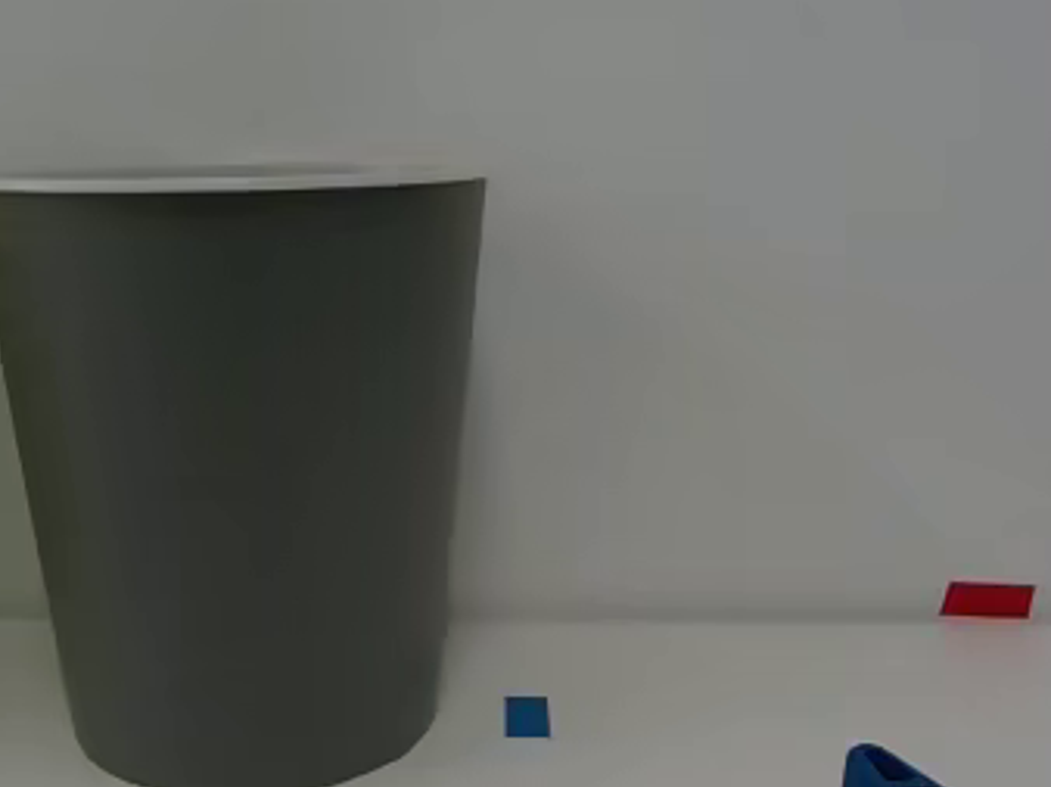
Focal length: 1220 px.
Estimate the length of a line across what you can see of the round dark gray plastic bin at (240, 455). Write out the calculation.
Physical span ≈ 16.0 cm
Edges: (26, 483), (452, 483)
Apparent span = 452 - 26 = 426 px
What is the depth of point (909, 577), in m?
0.610
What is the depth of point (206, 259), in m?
0.383
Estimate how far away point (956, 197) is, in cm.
55.9
